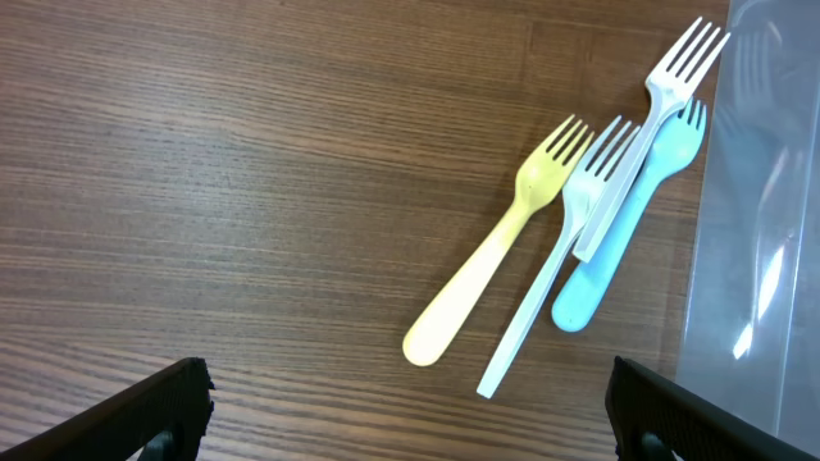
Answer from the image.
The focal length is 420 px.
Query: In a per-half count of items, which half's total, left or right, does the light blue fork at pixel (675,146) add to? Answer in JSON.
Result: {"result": "right"}
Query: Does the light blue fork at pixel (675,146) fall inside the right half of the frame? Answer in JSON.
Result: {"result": "yes"}
